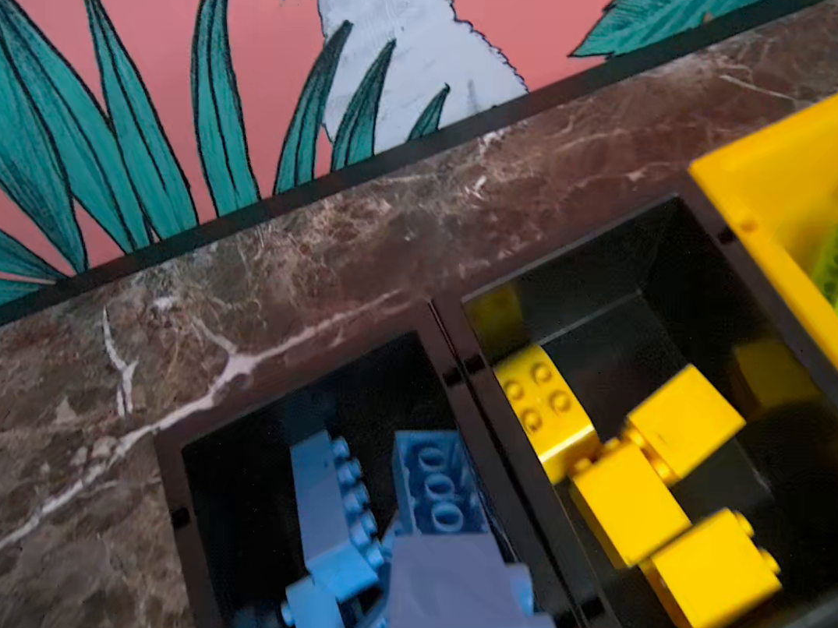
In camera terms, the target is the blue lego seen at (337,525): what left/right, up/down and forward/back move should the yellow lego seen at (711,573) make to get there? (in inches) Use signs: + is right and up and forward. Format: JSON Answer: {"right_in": -5.9, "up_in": 0.7, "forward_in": 0.1}
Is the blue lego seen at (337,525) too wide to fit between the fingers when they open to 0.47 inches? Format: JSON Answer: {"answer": true}
